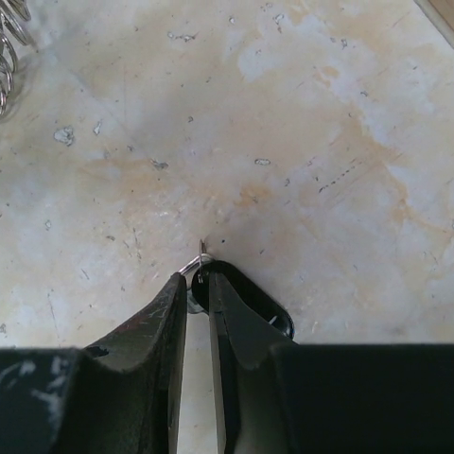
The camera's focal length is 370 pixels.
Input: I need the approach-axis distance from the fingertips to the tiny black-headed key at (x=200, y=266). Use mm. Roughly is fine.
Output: 9 mm
